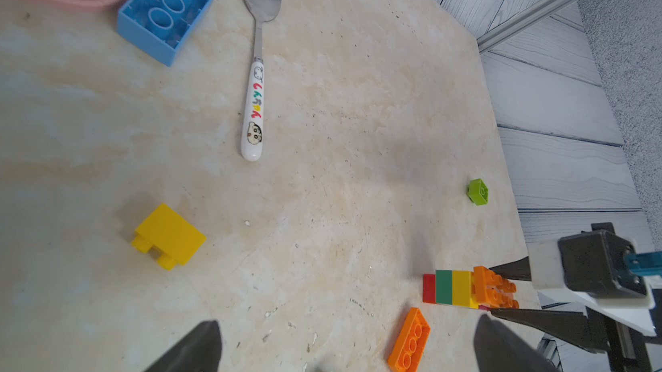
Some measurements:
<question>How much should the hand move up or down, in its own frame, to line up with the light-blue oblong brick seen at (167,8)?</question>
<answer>100 millimetres up</answer>
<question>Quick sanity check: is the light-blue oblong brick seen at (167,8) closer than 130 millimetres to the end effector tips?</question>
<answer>no</answer>
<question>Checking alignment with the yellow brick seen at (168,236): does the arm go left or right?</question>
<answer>left</answer>
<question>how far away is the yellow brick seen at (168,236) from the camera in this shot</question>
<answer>154 millimetres</answer>
